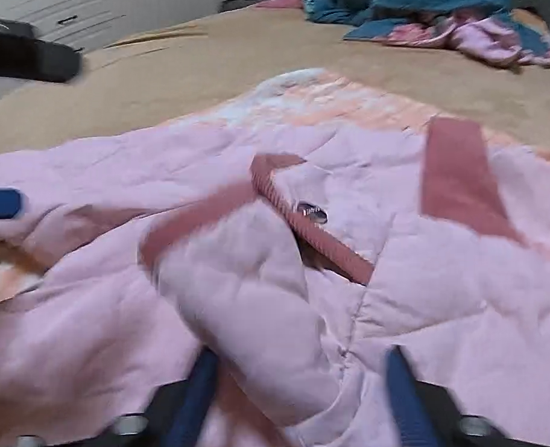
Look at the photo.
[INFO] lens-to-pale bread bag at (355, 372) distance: pale bread bag not found
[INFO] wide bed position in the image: (208, 46)
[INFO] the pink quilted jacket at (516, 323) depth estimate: 12.7 centimeters
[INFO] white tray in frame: NO
